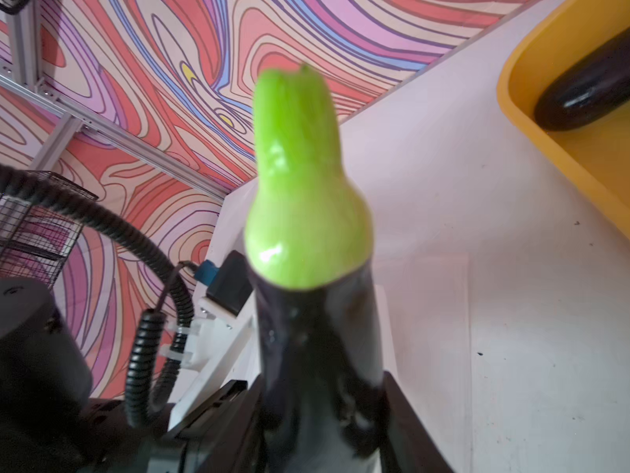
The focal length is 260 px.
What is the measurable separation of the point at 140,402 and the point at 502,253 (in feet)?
0.867

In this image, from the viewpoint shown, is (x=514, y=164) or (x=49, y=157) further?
(x=49, y=157)

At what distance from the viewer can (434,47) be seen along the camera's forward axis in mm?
375

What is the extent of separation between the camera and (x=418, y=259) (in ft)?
0.893

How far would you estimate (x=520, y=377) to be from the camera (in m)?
0.181

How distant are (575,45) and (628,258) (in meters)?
0.155

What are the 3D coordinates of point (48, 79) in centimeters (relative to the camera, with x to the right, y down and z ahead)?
(-58.2, -32.0, 60.4)

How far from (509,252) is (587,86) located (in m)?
0.124

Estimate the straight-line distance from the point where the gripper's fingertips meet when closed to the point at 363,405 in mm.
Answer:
32

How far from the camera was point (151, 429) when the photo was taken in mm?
150

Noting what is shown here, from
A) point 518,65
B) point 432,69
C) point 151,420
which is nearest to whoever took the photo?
point 151,420

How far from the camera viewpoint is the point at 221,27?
43.0cm

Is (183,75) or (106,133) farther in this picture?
(106,133)

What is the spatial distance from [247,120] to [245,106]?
0.112 feet

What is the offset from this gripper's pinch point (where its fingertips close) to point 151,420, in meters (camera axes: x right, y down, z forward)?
(-0.092, 0.041, 0.050)

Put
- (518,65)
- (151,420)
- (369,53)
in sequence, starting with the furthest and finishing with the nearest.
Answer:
(369,53)
(518,65)
(151,420)

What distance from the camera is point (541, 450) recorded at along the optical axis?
6.37 inches

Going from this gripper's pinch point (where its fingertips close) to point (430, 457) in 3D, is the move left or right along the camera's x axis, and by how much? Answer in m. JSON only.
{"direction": "right", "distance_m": 0.022}

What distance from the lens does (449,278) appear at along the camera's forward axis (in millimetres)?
242

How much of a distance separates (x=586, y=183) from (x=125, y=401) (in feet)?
0.838

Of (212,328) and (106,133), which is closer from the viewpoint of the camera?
(212,328)

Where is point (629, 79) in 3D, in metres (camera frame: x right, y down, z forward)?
(0.219, -0.102, 0.175)

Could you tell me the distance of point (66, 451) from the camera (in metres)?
0.145

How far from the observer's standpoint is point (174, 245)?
751 mm

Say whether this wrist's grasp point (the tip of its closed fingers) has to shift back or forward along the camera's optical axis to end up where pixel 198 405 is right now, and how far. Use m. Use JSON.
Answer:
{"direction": "forward", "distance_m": 0.054}

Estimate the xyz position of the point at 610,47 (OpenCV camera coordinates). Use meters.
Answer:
(0.215, -0.127, 0.182)
